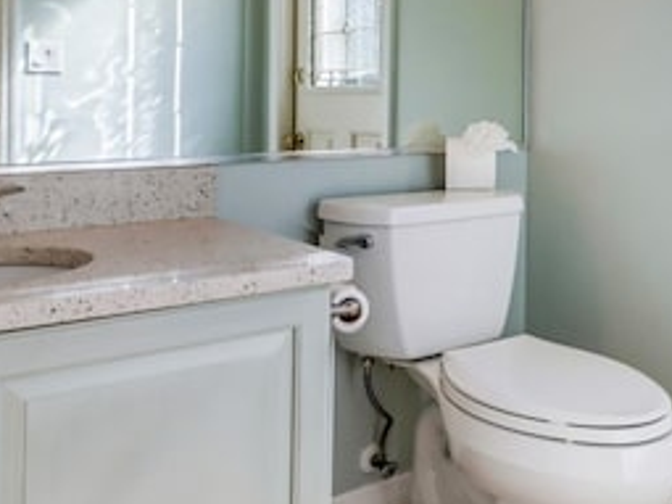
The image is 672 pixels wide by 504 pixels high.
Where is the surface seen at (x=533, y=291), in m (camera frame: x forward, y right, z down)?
(2.14, 0.52, 0.10)

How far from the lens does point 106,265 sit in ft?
3.98

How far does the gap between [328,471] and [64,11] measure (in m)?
0.96

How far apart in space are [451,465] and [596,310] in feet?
1.64

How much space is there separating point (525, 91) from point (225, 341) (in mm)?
1243

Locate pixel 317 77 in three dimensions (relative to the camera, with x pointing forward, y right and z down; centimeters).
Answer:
(186, -4, -40)

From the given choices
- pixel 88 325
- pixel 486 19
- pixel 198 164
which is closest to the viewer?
pixel 88 325

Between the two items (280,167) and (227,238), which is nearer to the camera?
(227,238)

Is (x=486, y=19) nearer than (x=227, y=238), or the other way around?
(x=227, y=238)

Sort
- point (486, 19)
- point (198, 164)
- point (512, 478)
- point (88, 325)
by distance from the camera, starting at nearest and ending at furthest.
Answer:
point (88, 325) → point (512, 478) → point (198, 164) → point (486, 19)

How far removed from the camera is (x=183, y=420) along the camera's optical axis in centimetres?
114

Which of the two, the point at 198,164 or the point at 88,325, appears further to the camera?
the point at 198,164

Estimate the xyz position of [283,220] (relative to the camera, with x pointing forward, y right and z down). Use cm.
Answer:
(181, -10, -7)

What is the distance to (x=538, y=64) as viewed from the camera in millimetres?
2037

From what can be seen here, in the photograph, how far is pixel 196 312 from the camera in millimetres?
1123

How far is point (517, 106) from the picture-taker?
2.08 metres

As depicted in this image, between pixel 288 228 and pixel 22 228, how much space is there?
1.73 feet

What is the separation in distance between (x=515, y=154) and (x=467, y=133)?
0.74 ft

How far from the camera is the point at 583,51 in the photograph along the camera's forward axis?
1.89m

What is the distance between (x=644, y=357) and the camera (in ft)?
6.02

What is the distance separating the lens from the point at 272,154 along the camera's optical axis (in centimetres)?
179

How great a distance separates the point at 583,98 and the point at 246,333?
1138 millimetres

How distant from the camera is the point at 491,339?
184 centimetres
